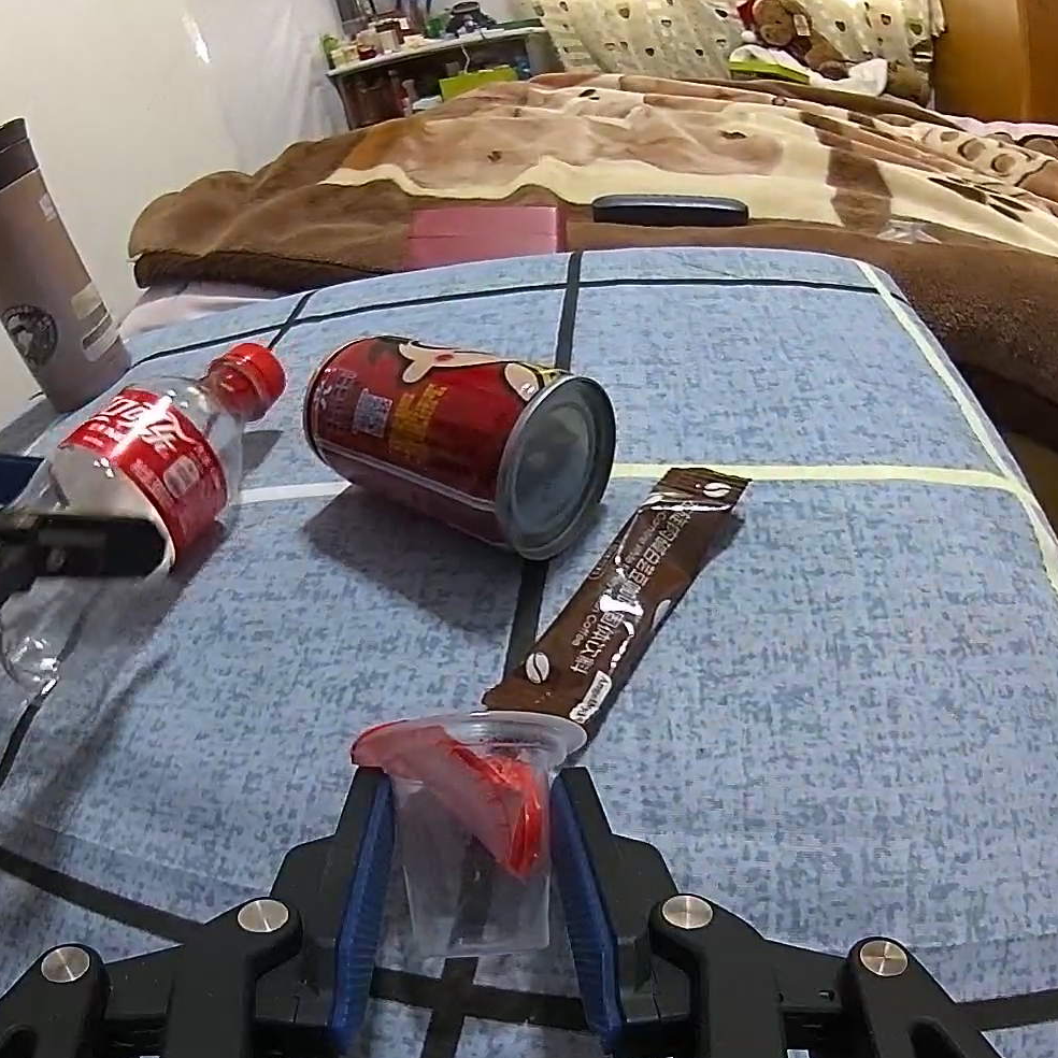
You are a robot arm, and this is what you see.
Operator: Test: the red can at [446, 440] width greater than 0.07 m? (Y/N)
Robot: N.
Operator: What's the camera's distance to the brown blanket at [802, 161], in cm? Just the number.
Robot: 56.3
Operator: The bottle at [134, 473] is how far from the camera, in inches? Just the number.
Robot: 7.4
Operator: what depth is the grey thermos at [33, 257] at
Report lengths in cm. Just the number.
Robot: 28.8
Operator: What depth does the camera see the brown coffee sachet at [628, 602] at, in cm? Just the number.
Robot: 15.8
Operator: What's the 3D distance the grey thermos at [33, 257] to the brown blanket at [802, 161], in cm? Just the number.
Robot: 78.6
